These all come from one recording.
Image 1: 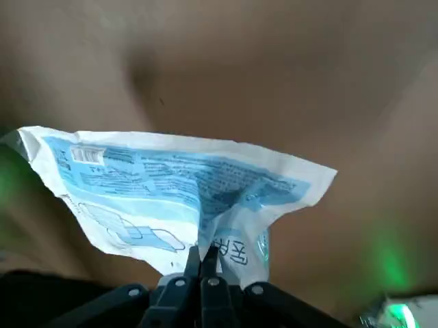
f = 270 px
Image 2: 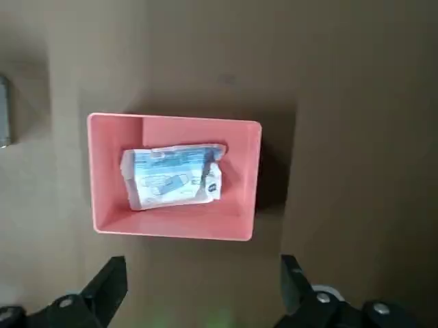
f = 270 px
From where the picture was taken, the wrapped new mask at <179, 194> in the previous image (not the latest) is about 15.8 cm away.
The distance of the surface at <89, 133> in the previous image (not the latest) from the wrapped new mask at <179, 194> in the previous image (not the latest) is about 6.2 cm.
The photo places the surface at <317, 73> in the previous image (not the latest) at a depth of 24.8 cm.
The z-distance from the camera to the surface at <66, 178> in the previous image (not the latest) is 16.7 cm.
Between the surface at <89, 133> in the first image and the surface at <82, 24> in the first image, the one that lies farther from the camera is the surface at <82, 24> in the first image.
